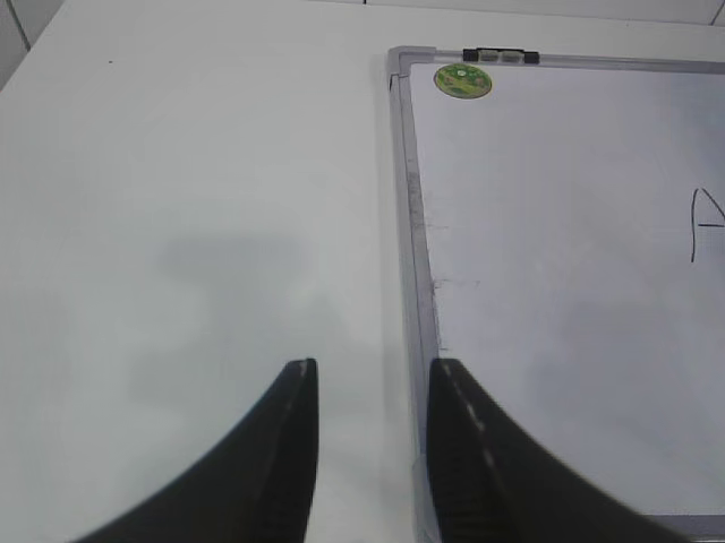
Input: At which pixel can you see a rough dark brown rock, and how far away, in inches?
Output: no rough dark brown rock in this image
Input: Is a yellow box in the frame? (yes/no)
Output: no
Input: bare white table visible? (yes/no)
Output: yes
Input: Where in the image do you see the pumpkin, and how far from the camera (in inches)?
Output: not found
